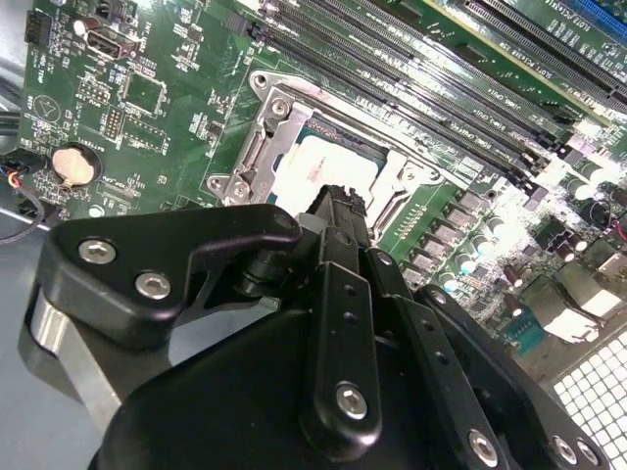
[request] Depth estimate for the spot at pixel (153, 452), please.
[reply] 4.9 cm
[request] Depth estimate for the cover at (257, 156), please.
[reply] 18.5 cm
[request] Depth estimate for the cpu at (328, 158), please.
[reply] 18.2 cm
